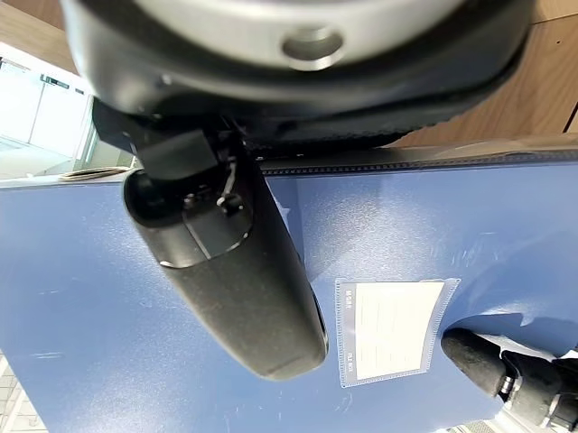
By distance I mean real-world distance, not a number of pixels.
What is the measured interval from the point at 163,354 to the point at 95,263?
58 millimetres

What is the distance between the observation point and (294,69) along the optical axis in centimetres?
4.7

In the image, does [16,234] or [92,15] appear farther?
[16,234]

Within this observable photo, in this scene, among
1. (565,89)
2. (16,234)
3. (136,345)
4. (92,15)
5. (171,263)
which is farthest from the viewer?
(565,89)

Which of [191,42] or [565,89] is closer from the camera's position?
[191,42]

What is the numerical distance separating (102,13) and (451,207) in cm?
11.7

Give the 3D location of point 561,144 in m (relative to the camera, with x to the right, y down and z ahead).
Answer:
(0.107, -0.031, 0.107)

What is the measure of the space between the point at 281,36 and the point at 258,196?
3.0 centimetres

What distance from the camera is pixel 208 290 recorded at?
0.214 ft

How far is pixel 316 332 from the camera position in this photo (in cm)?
8.2

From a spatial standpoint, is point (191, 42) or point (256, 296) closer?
point (191, 42)

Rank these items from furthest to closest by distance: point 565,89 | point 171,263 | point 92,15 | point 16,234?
1. point 565,89
2. point 16,234
3. point 171,263
4. point 92,15

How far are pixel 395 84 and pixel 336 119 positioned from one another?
0.042ft

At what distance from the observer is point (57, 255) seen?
0.358 ft

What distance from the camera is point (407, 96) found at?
5.5 cm

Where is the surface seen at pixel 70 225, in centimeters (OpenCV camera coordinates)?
(-7.9, 0.0, 10.2)

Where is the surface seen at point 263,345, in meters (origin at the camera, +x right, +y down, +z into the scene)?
(-0.007, 0.034, 0.076)

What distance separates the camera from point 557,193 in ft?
0.35

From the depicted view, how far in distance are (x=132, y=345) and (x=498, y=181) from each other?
174 mm

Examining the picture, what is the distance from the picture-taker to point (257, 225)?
0.06 m

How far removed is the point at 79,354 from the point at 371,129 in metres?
0.17

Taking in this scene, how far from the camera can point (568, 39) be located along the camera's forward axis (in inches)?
13.96

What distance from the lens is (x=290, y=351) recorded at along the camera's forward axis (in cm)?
7.8
